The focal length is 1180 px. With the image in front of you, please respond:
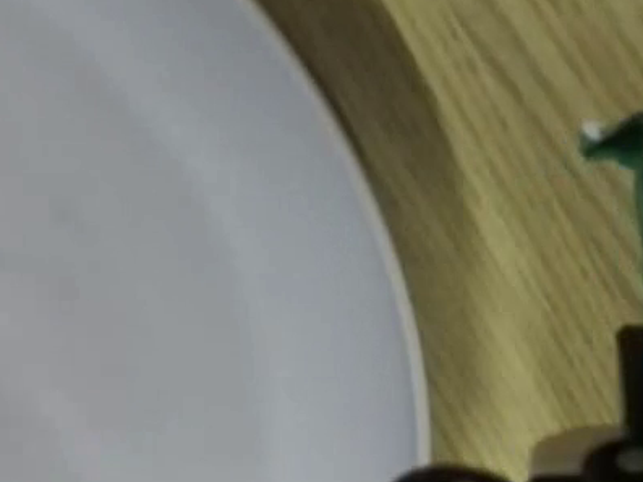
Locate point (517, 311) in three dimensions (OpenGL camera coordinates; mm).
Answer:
(37, -14, -225)

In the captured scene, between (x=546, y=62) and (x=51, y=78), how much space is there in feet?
0.282

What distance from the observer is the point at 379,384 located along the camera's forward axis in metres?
0.223

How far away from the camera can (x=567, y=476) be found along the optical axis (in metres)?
0.128

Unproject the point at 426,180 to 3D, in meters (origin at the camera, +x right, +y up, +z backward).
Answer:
(0.020, 0.011, -0.220)

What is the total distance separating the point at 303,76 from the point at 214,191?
3.4 cm

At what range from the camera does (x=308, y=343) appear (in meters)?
0.227

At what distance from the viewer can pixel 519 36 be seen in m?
0.208

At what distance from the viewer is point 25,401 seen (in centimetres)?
24.3

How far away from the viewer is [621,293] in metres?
0.220

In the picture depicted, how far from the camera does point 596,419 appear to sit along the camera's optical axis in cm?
23.0

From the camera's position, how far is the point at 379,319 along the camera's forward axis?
0.217m

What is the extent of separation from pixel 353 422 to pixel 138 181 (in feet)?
0.195

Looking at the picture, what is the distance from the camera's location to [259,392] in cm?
23.4

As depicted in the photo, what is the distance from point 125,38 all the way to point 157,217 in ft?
0.108

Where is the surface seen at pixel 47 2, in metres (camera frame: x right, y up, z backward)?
(-0.044, 0.040, -0.215)

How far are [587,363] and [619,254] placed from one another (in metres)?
0.023
